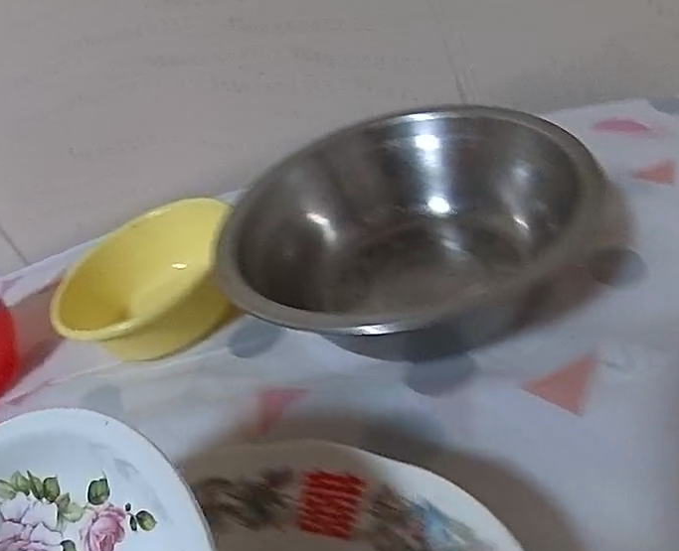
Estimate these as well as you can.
Prompt: how far away is the surface at x=254, y=346 from the surface at x=542, y=21
Answer in cm. Number only.
Response: 30.7

Prompt: What's the range from the camera to the surface at x=542, y=21, in cm? Number only.
Response: 39.2

Prompt: Please verify whether the lens is less than 30 centimeters from the surface at x=182, y=117.
Response: no

